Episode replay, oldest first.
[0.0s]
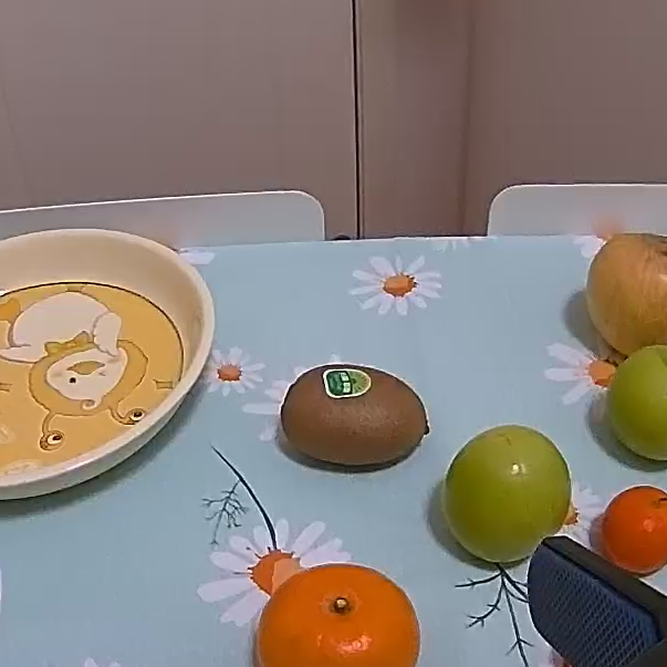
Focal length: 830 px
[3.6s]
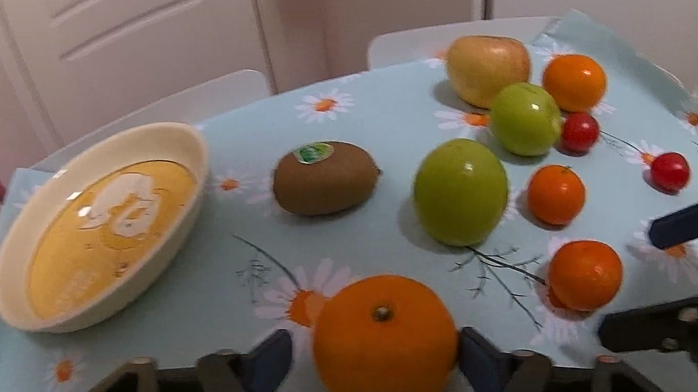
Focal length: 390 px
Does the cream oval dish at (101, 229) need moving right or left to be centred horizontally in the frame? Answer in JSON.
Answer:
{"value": "right"}
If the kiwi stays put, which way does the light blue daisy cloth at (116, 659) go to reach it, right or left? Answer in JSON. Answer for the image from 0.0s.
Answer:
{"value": "right"}
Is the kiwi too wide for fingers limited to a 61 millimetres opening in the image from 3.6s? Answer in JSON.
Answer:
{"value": false}
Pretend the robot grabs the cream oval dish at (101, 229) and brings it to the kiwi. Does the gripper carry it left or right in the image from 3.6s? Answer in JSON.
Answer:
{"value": "right"}
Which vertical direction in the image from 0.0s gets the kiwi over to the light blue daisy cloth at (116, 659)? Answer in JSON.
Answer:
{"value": "down"}
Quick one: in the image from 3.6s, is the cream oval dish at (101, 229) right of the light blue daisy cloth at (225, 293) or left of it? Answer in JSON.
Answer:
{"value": "left"}
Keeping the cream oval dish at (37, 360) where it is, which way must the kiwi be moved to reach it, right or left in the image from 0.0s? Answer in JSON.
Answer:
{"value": "left"}
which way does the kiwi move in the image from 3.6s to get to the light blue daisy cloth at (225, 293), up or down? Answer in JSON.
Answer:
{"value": "down"}
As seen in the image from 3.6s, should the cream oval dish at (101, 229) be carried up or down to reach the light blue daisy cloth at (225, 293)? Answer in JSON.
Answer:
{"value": "down"}
